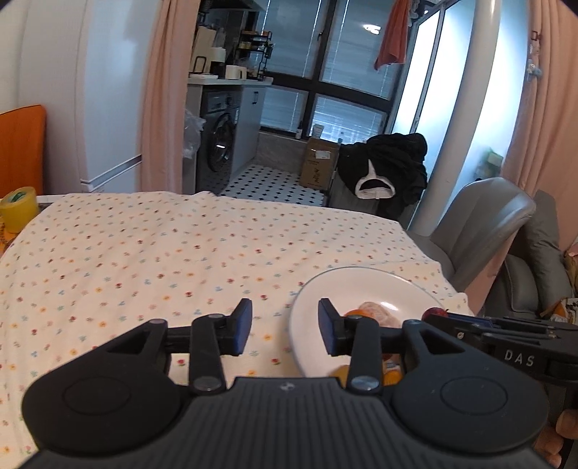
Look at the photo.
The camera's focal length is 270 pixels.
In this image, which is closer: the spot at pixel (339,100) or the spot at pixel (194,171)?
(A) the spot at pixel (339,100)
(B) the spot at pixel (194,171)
B
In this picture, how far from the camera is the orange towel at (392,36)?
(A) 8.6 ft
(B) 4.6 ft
B
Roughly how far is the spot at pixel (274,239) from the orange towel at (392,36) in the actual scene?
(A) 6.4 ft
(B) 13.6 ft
A
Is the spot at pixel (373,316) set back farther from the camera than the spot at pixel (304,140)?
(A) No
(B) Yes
A
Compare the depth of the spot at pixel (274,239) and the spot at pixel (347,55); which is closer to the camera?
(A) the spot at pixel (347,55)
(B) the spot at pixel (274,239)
B
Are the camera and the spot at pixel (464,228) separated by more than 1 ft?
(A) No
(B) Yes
B
